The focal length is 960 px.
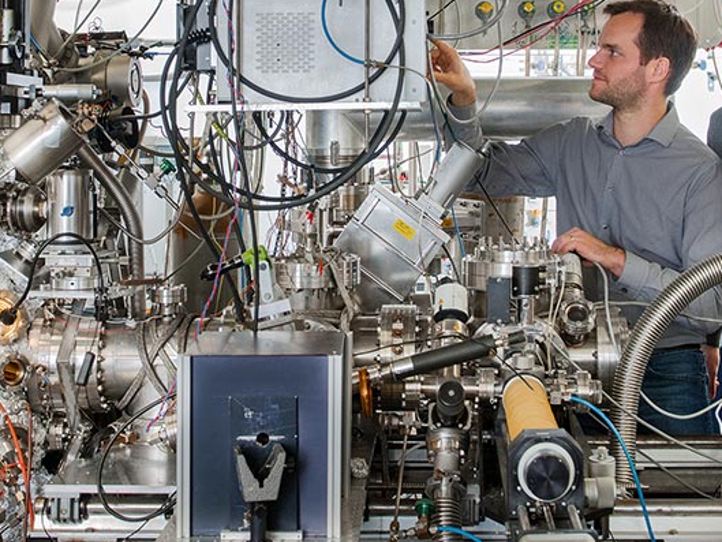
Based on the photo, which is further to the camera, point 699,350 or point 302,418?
point 699,350

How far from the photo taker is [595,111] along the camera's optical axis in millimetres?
3134

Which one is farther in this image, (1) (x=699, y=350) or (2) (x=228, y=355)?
(1) (x=699, y=350)

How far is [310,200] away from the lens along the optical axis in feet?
5.41

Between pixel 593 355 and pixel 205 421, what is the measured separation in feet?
2.77

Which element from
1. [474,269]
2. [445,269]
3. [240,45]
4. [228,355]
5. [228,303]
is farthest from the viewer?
[445,269]

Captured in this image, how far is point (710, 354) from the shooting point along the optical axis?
103 inches

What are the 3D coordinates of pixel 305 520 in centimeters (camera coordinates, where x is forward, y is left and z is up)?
(141, 8, -36)

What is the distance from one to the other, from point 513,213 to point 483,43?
99cm

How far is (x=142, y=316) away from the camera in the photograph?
191 centimetres

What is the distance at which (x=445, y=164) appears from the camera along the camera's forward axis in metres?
2.36

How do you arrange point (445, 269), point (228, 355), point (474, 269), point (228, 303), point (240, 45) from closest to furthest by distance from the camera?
point (228, 355), point (240, 45), point (474, 269), point (228, 303), point (445, 269)

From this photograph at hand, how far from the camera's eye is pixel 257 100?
5.71 ft

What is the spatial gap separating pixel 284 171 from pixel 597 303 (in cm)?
137

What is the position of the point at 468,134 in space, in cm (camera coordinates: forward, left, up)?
(242, -27, 35)

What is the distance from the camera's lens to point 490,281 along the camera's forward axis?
1.94 meters

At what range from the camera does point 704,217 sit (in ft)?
7.43

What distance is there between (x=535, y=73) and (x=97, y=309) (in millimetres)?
3002

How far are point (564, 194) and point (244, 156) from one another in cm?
103

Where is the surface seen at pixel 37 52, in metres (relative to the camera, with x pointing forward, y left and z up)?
(2.11, 0.73, 0.49)

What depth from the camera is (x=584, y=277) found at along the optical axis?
88.6 inches

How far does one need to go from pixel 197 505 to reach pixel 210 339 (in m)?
0.26

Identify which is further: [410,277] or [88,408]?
[410,277]
